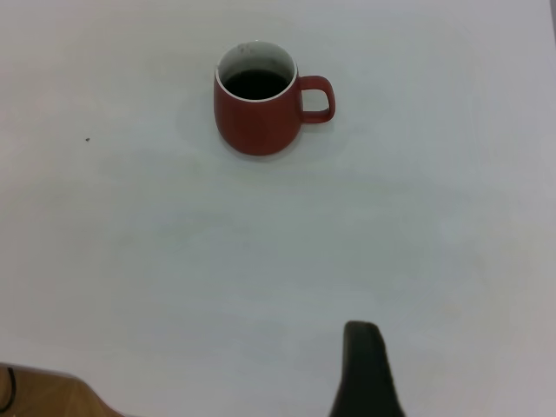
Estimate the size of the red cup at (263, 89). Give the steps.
Real size ≈ 11.1 cm
Edges: (236, 46), (294, 138)
Size in the image = sqrt((294 - 236)^2 + (138 - 46)^2) = 109 px
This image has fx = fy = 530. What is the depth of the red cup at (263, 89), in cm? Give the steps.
Depth = focal length * real size / size in the image = 530 * 11.1 / 109 = 54.0 cm
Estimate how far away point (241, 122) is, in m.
0.52
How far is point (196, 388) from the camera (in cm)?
46.3
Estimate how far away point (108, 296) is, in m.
0.50
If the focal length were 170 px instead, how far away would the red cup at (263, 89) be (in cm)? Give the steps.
Depth = focal length * real size / size in the image = 170 * 11.1 / 109 = 17.3 cm
